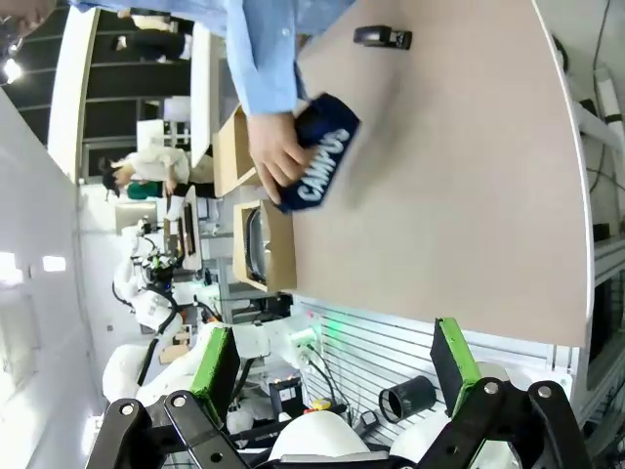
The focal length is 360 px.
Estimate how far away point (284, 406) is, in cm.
238.8
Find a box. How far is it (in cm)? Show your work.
Pixel: (276, 224)
Edge pixels: (261, 200), (265, 290)
Apparent size = sqrt((265 - 261)^2 + (290 - 200)^2) = 90 px
Actual size: about 24.3 cm
Depth = focal length * actual size / apparent size = 360 * 24.3 / 90 = 97.2 cm
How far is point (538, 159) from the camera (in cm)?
33.3
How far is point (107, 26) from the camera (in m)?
5.495
